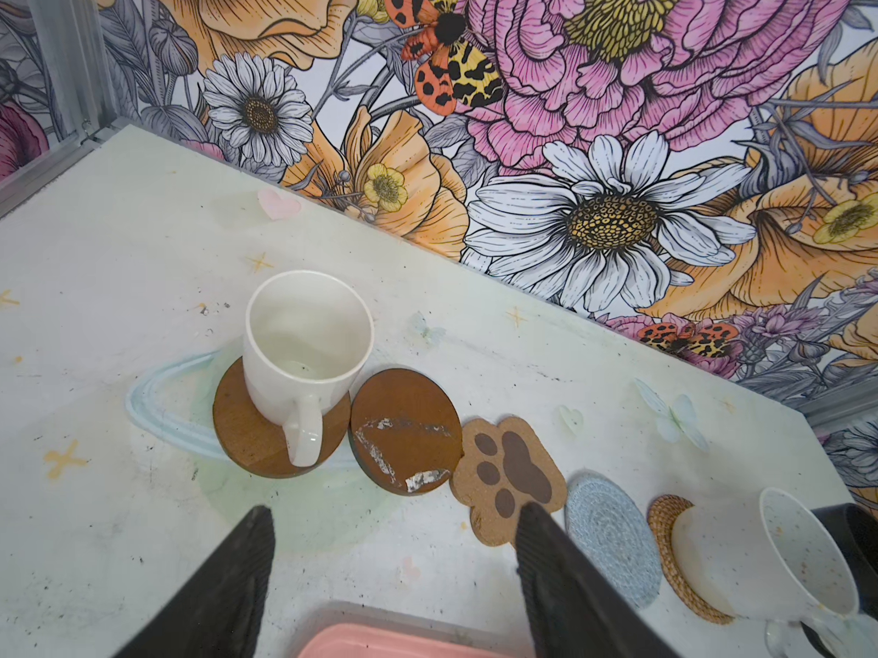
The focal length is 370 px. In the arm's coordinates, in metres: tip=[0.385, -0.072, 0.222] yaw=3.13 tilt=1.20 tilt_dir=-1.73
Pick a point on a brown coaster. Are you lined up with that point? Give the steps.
Brown coaster: pixel (249, 439)
Going straight down, the gripper lands at: (279, 607)
Offset right in the picture: about -0.042 m
Offset up in the picture: about 0.096 m
Picture right, in the arm's axes = (cos(yaw), sin(yaw)) = (cos(3.13), sin(3.13)) = (-1.000, 0.012)
Picture up, in the arm's axes = (-sin(yaw), cos(yaw)) = (-0.012, -1.000)
Move = offset right * picture right + offset up * picture up = -0.042 * (-1.000, 0.012) + 0.096 * (-0.012, -1.000) = (0.041, -0.097) m
Target = tip + move = (0.385, -0.072) + (0.041, -0.097) = (0.426, -0.169) m
Length of the move = sqrt(0.041^2 + (-0.097)^2) = 0.105 m
Lined up (within 0.02 m)? 0.105 >= 0.02, so no
